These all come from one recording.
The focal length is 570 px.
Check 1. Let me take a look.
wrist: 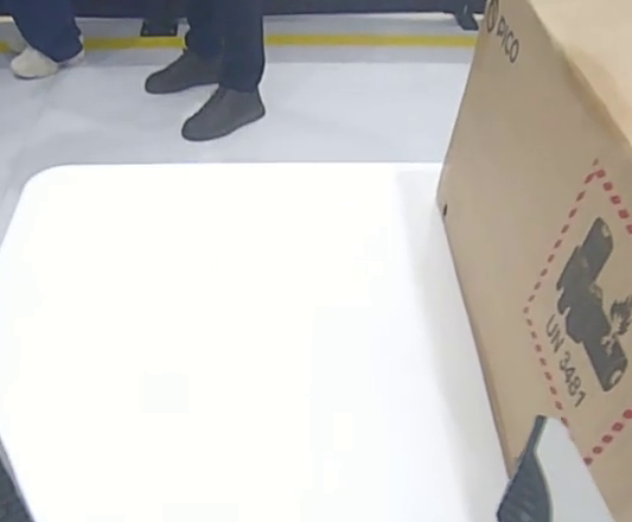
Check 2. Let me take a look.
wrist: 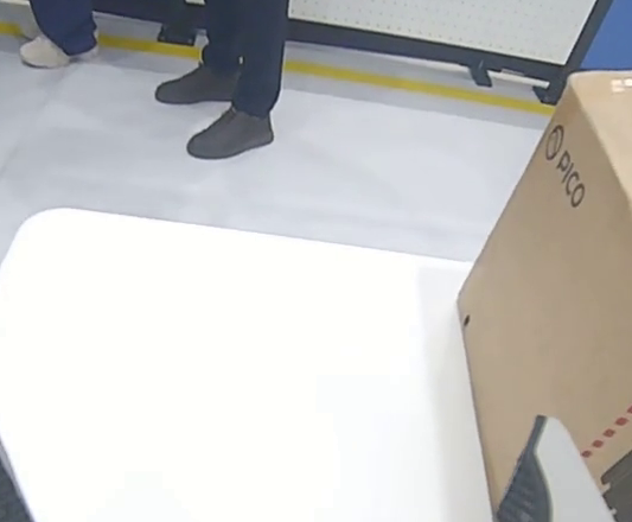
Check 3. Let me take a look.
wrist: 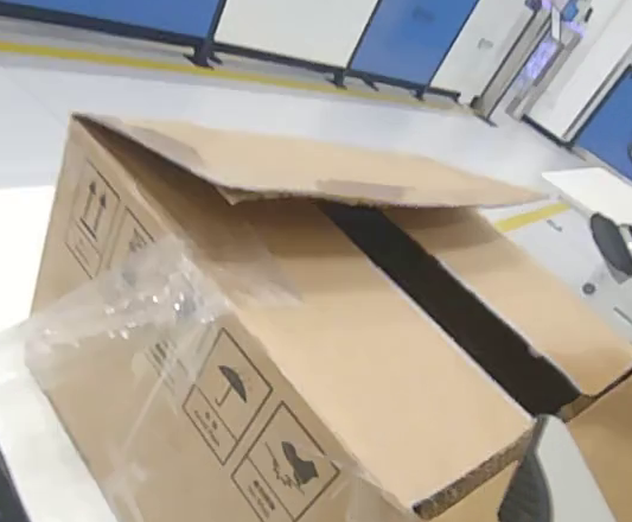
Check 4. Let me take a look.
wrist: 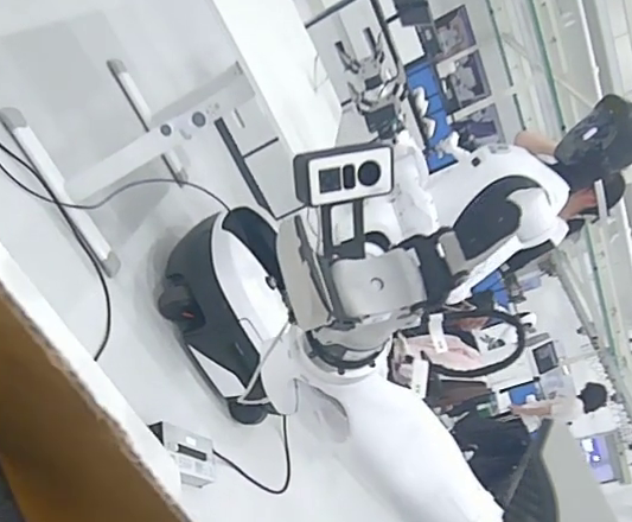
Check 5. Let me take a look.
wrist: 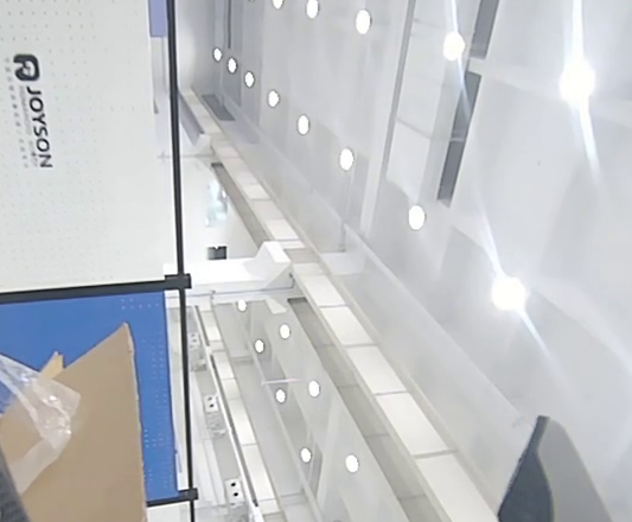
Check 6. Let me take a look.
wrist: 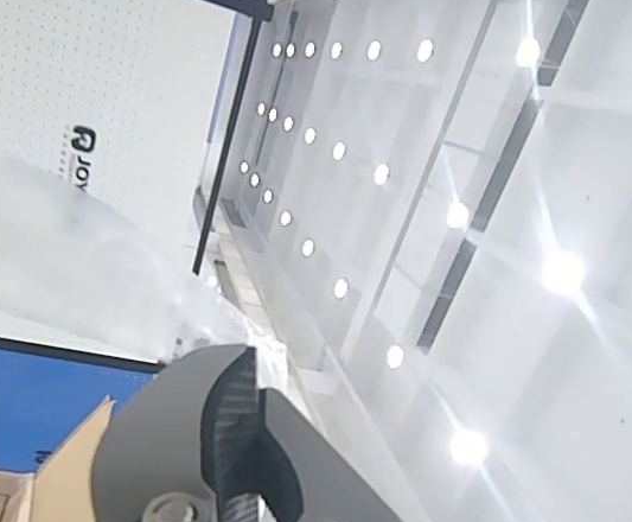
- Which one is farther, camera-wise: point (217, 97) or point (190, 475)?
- Point (217, 97)
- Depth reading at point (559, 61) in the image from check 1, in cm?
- Around 28 centimetres
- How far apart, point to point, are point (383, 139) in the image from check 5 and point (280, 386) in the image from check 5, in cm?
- Around 476 centimetres
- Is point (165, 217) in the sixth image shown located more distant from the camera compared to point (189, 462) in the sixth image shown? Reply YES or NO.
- YES
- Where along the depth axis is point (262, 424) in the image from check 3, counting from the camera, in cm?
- Around 20 centimetres
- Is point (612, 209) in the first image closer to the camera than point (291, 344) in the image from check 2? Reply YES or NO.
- YES
